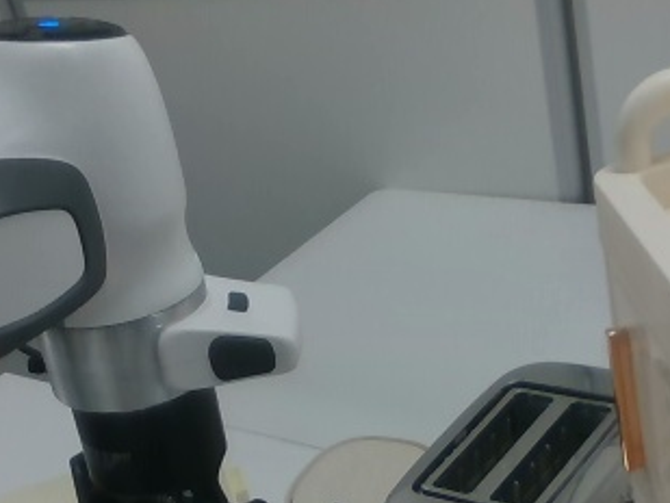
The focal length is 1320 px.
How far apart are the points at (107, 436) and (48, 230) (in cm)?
13.4
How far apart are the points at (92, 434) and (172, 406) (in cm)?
4.3
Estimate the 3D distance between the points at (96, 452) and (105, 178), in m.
0.151
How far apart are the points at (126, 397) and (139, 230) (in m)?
0.083
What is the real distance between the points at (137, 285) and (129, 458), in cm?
9.5
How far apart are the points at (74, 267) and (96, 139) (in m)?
0.057
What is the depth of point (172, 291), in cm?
62.6
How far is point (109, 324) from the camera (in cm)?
61.6
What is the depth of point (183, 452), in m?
0.667
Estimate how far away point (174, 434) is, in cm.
66.0
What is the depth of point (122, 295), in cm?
61.3
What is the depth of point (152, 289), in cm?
61.8
